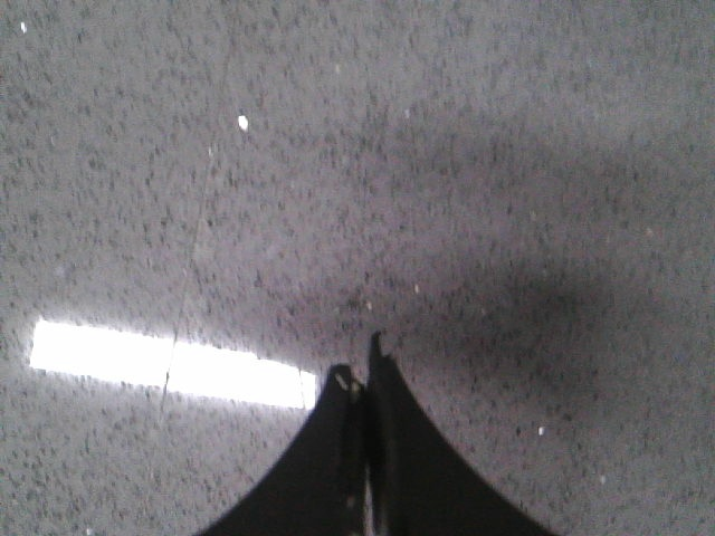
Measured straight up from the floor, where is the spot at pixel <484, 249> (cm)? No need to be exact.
0
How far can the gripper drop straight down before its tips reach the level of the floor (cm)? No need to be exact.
16
